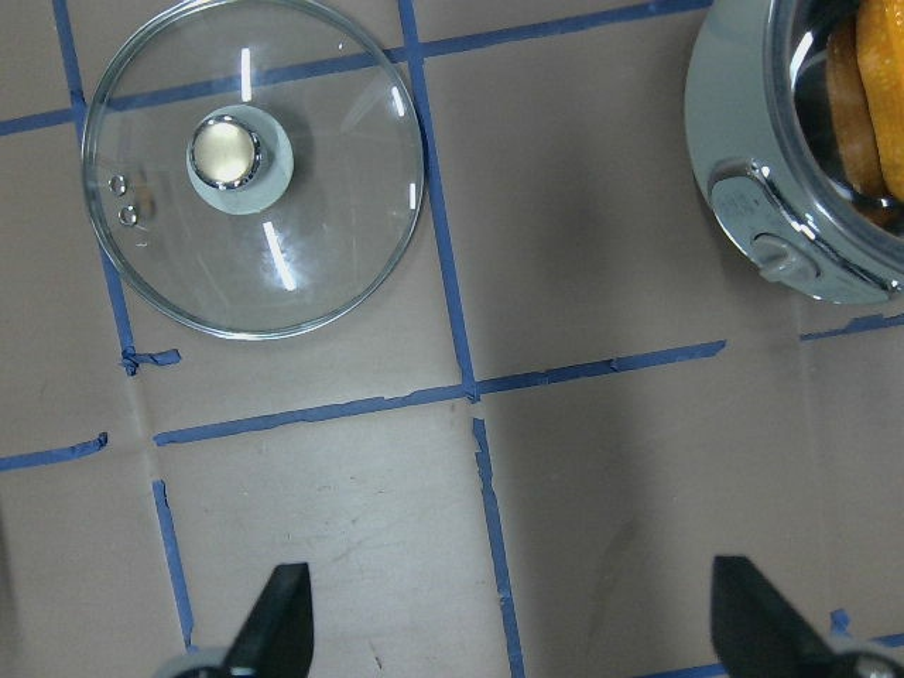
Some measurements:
> How far left or right, up or down, and forward or back must the fingertips move to reach the corn @ <877, 31>?
22.9 cm right; 21.2 cm up; 23.3 cm forward
> I need to center on the lid @ <252, 154>. Shift left or right?
left
> Along the approach vector, what's the offset from the TCP to the lid @ <252, 154>?
26.5 cm
> From the hand camera, give the lid @ <252, 154>'s vertical offset from the gripper centerline.
14.7 cm up
